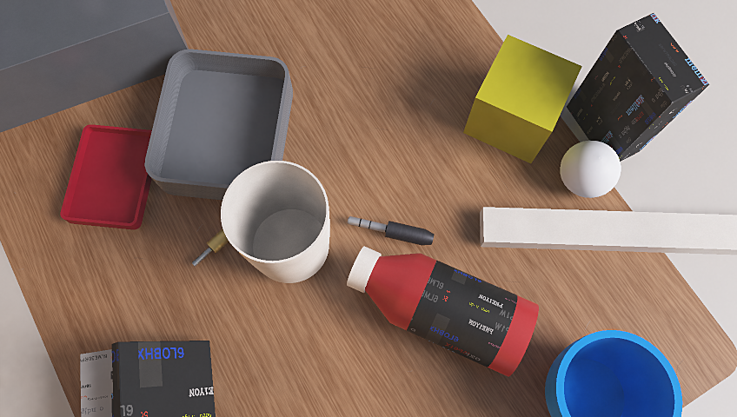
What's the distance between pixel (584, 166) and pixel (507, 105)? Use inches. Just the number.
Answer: 3
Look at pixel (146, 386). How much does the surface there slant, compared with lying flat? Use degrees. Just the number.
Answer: 52
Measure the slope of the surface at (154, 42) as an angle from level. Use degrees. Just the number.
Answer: 90
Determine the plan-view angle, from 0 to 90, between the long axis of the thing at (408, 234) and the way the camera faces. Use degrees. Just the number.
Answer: 77
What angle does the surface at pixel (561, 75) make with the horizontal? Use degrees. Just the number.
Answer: 0
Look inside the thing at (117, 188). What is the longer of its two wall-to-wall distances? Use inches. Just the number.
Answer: 3
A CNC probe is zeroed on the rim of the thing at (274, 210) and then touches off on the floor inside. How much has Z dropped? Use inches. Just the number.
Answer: 3
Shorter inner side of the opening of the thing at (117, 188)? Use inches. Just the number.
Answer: 2
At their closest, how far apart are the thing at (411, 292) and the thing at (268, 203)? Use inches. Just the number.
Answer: 1
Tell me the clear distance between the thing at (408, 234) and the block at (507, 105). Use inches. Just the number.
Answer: 3
